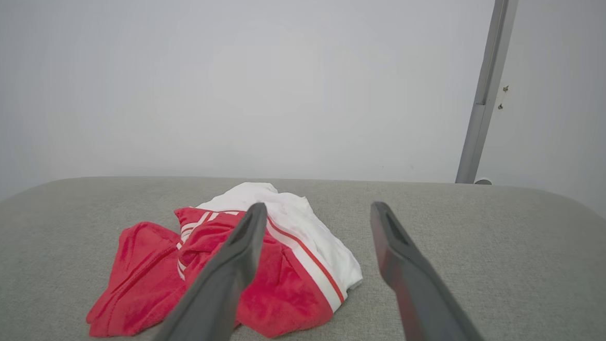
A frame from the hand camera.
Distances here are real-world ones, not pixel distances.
Operator: I want to know how far pixel (578,77) is from pixel (321,274). No need to be exact.
Robot: 684 mm
Operator: Looking at this photo, is pixel (419,6) farther from the camera than pixel (565,172)? (yes/no)
Robot: No
Operator: What's the camera's distance to pixel (46,143)? No need to be exact.
Robot: 743 mm
Operator: What's the depth to pixel (367,45)? No need to be exact.
Robot: 523 mm
Operator: How far away does pixel (306,242) sit from the point where this was shot? No need to be exact.
Robot: 252 mm
Operator: Between pixel (565,172) and pixel (306,242), how far is it? No need to be exact.
Robot: 716 mm
Operator: distance from camera to pixel (578,77)? No need to be exact.
Robot: 486 mm
Operator: Compute the depth of pixel (321,274) in camera coordinates. No need to be exact.
Robot: 227 mm
